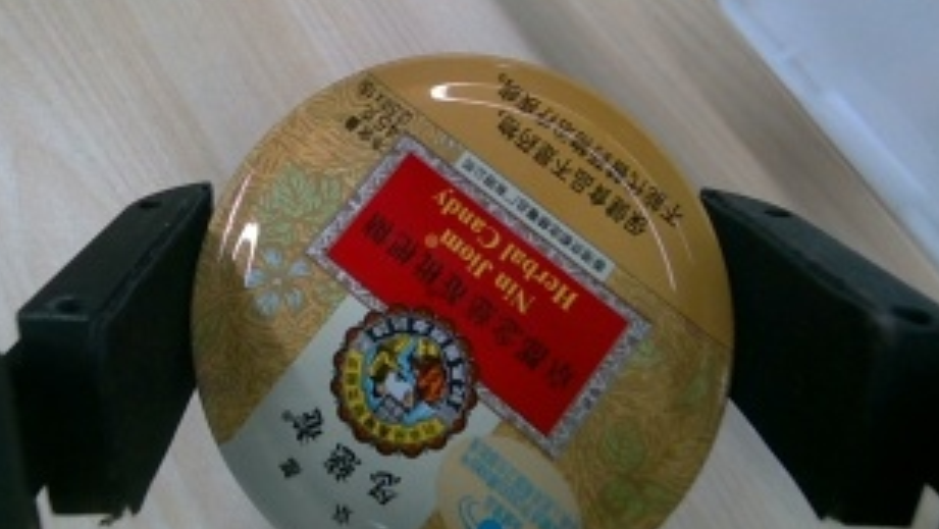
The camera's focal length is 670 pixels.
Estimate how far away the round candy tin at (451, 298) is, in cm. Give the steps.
Physical size ≈ 6.6 cm
Opposite edges: (194, 298), (729, 298)
Size in the image = 729 - 194 = 535 px
Distance = focal length · physical size / size in the image = 670 · 6.6 / 535 = 8.3 cm
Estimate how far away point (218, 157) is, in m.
0.15
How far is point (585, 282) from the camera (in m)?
0.08
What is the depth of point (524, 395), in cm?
7.8
